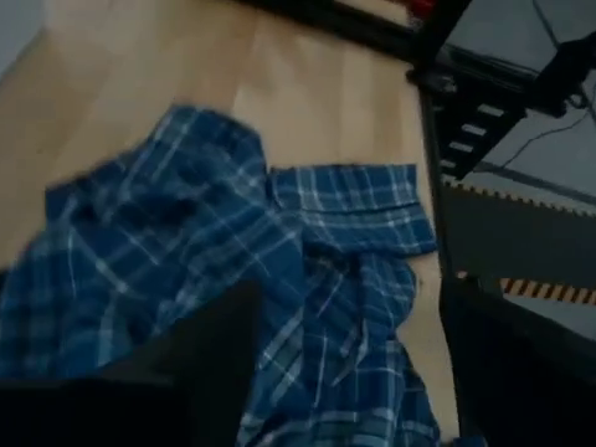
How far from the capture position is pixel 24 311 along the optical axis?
0.225 m

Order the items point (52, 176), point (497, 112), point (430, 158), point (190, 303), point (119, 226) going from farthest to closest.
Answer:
point (497, 112)
point (430, 158)
point (52, 176)
point (119, 226)
point (190, 303)

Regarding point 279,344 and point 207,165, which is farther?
point 207,165

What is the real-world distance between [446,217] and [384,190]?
0.093m

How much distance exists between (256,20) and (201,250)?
0.445 metres

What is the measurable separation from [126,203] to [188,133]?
136 millimetres

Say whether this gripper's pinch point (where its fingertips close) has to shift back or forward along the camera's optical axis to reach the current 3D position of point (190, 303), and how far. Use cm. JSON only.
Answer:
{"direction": "forward", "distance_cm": 10.5}

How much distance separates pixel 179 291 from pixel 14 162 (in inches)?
8.96

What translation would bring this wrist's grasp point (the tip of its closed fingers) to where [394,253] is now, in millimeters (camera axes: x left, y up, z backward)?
(-78, -9, -277)

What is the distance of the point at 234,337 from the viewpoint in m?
0.081

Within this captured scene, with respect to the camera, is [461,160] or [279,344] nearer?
[279,344]

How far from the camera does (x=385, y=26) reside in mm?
635

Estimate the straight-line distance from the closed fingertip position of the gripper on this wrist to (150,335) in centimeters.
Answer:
15.8

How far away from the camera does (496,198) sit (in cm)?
181.4

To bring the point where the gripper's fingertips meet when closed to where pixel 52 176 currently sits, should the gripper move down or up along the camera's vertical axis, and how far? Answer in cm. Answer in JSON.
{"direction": "up", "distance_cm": 6.0}

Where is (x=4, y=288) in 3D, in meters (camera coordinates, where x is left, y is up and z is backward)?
(0.168, -0.037, -0.236)

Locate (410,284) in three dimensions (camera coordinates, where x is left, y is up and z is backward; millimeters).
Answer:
(-98, -54, -345)

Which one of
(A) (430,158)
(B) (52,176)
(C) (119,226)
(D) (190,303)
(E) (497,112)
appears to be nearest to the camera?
(D) (190,303)

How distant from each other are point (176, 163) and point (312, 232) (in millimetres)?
147

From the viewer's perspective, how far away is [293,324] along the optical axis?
0.749ft

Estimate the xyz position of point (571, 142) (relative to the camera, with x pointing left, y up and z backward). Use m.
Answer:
(-1.689, 0.502, -2.385)

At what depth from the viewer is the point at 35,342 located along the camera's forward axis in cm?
21.6

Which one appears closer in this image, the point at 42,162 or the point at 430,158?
the point at 42,162

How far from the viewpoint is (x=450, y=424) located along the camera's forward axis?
323mm

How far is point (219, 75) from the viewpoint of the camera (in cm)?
48.5

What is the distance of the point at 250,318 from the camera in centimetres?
9.2

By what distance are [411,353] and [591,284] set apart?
176.9 centimetres
